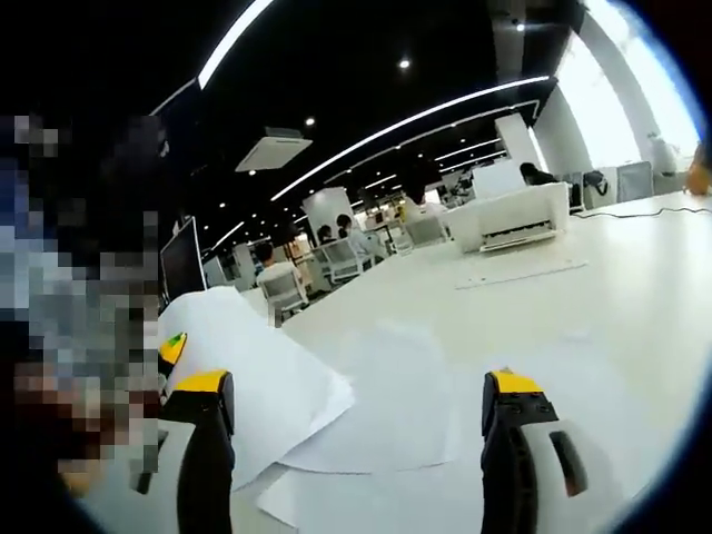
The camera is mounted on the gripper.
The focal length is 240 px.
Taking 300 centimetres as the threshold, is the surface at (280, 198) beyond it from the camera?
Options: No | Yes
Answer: Yes
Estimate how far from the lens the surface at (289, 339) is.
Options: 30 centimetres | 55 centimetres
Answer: 30 centimetres
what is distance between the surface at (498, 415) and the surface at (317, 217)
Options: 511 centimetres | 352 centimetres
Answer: 511 centimetres
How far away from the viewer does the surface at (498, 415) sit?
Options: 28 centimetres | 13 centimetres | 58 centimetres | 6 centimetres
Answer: 6 centimetres
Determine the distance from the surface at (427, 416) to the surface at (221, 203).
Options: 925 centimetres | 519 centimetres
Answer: 519 centimetres
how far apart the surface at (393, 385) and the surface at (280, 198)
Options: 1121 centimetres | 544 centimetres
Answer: 544 centimetres
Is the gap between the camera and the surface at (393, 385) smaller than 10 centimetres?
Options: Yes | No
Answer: No
